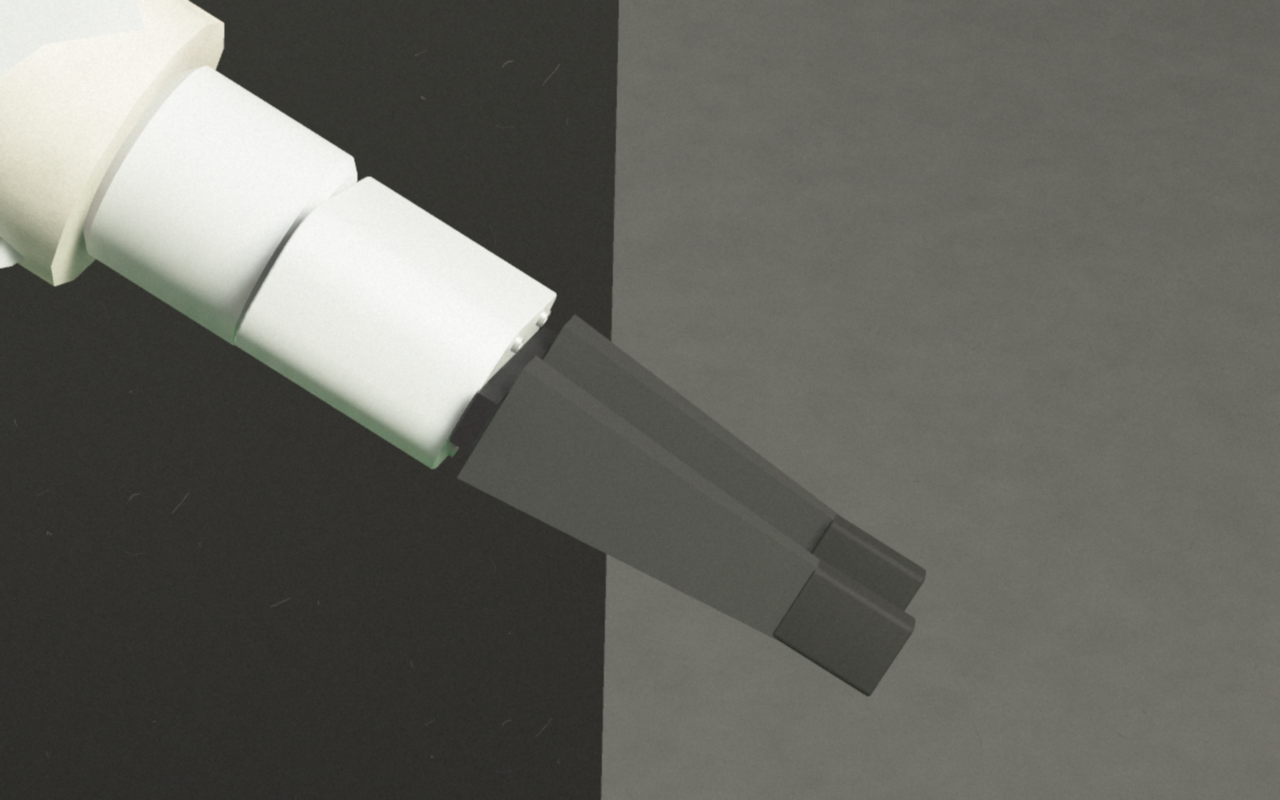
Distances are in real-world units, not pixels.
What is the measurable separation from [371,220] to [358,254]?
0.022 metres

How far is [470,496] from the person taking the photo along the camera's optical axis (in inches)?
56.73

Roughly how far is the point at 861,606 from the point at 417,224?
0.144 m

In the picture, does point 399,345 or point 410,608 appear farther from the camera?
point 410,608

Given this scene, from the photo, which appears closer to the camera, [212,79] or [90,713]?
[212,79]

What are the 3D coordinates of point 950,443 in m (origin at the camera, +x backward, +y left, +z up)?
(-2.772, -0.279, -0.039)

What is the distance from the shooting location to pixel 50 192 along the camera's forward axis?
71.9 centimetres

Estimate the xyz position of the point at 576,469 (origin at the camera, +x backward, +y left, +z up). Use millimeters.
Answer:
(-716, 15, -16)

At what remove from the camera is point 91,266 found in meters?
1.295

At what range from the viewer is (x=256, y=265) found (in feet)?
2.377

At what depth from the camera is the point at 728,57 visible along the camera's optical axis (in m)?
3.457

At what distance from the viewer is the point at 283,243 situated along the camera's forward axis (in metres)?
0.724

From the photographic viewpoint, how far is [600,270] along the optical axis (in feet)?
4.624

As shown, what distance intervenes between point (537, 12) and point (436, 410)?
637 millimetres

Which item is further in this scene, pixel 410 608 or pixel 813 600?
pixel 410 608

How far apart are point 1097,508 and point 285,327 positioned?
6.666 feet

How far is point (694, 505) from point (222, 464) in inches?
26.97

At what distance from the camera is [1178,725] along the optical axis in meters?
2.423

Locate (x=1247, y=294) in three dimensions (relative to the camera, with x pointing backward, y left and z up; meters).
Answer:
(-3.020, -0.594, 0.103)

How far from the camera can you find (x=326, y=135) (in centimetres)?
131.3

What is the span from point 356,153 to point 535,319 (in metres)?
0.587
